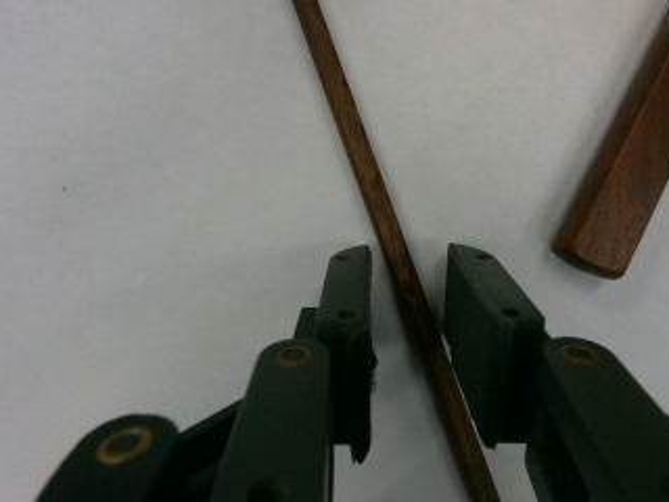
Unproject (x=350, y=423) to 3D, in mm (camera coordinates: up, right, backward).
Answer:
(-28, 3, -73)

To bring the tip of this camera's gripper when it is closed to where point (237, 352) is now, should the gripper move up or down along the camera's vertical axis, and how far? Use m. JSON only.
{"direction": "down", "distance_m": 0.018}

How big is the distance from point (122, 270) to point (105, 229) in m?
0.011

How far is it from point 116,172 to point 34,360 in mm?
50

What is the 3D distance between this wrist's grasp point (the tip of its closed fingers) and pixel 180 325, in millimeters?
57

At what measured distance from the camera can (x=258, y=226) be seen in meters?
0.108

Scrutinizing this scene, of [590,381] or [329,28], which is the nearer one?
[590,381]

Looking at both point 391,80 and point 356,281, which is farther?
point 391,80

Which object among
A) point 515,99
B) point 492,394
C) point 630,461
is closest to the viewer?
point 630,461

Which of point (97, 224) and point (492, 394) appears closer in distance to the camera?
point (492, 394)

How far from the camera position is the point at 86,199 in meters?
0.110

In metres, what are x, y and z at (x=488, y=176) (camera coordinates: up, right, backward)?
(0.018, 0.036, -0.104)

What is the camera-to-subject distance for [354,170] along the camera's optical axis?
0.106 metres

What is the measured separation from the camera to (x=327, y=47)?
4.06 inches

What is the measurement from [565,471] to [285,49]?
3.88 inches

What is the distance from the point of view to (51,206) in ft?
0.363

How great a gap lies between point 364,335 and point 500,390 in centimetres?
2.4

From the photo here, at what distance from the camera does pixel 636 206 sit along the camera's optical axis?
9.5 centimetres

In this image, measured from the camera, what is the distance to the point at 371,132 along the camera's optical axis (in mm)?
105

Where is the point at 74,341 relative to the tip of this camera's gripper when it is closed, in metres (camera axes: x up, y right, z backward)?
(-0.015, -0.082, -0.002)

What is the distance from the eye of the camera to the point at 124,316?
0.112 metres

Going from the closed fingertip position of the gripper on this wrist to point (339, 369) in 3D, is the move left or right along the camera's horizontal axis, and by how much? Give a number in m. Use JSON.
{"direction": "left", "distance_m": 0.019}

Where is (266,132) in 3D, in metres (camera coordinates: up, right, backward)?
(0.027, -0.015, -0.106)

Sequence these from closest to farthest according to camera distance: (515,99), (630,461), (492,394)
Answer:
(630,461) → (492,394) → (515,99)

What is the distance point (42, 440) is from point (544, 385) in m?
0.117

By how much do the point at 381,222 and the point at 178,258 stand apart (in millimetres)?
49

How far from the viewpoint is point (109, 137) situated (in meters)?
0.109
